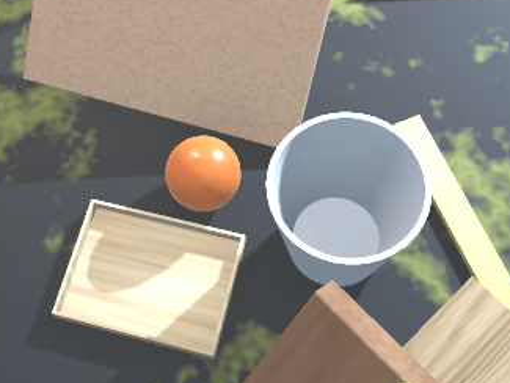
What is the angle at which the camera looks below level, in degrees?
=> 68°
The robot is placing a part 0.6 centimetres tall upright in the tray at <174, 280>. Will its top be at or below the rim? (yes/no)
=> yes
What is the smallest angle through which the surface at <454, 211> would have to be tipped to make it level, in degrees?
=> 0°
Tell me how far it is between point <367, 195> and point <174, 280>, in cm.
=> 11.8 centimetres
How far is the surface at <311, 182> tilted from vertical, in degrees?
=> 8°
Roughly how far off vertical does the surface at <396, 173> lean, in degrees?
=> 8°
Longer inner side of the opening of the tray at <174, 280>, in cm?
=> 8.8 centimetres
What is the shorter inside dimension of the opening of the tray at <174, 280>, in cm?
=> 6.5 centimetres
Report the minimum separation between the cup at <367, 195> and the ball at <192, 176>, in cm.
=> 2.9 centimetres
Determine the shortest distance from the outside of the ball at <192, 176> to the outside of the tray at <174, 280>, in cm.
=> 0.7 centimetres
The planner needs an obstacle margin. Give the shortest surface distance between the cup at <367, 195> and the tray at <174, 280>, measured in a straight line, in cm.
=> 2.2 centimetres
